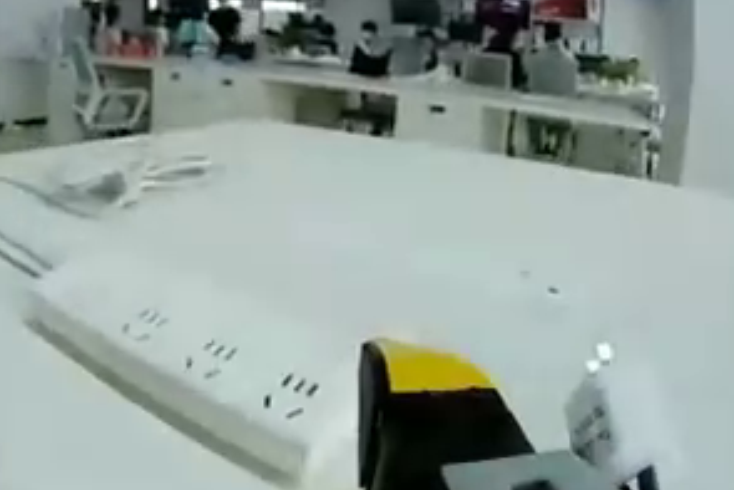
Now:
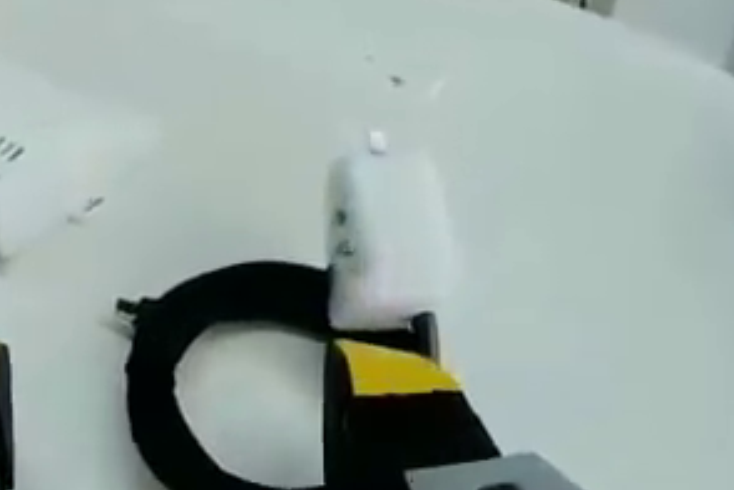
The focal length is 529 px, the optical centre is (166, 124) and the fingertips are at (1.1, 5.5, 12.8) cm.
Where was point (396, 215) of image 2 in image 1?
[630, 404]
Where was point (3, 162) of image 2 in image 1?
[302, 398]
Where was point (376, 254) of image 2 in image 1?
[621, 435]
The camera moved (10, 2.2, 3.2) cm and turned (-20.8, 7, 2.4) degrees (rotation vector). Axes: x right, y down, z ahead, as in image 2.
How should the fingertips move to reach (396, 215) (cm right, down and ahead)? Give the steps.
Same point in image 1: (630, 404)
Lens distortion: too large to triangulate
Depth by eye ≈ 14.1 cm
Right of the camera ≈ 6.7 cm
Down from the camera ≈ 2.6 cm
From the fingertips = (right, down, depth) - fingertips = (6.7, 2.6, 14.1) - (1.1, 5.5, 12.8) = (5.6, -2.9, 1.3) cm
Between the fingers? no
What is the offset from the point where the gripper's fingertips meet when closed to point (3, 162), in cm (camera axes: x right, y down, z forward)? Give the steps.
Same point in image 1: (302, 398)
Lens distortion: too large to triangulate
Depth by eye ≈ 20.6 cm
Right of the camera ≈ -6.6 cm
Down from the camera ≈ 1.6 cm
From the fingertips = (right, down, depth) - fingertips = (-6.6, 1.6, 20.6) - (1.1, 5.5, 12.8) = (-7.7, -3.9, 7.8) cm
Between the fingers? no
